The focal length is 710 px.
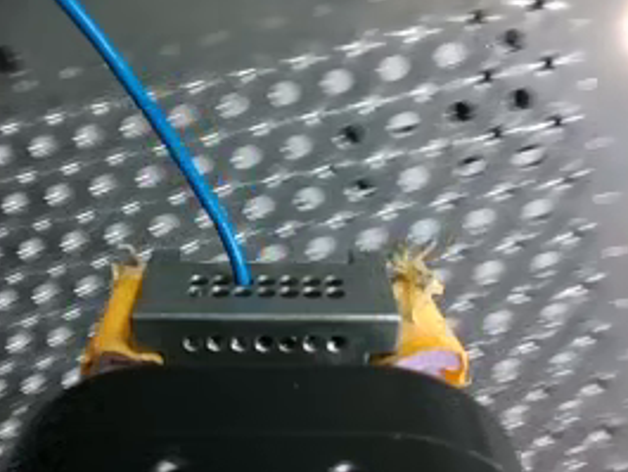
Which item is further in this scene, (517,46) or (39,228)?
(39,228)

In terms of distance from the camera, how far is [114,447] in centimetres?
7.3

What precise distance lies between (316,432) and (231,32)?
8.28 inches

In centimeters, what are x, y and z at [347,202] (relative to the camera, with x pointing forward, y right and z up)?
(27.3, 1.3, 1.3)

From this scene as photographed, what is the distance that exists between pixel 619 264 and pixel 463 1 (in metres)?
0.110

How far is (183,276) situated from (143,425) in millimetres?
47

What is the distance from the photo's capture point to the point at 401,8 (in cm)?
25.3

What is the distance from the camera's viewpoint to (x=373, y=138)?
0.871 feet

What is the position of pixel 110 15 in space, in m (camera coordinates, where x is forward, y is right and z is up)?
(0.264, -0.077, 0.083)

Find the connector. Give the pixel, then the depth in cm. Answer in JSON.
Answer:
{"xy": [261, 326], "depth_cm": 11.1}

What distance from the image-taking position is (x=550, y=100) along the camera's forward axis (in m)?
0.256

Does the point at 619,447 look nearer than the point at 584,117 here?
No

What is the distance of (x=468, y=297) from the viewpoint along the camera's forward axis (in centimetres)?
27.7

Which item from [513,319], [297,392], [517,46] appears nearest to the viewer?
[297,392]

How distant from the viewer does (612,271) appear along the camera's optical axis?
10.56 inches

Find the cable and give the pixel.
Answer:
[155, 110]

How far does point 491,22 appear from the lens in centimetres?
25.1

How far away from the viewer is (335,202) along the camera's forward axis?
10.76 inches

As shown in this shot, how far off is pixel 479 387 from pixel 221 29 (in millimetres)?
170
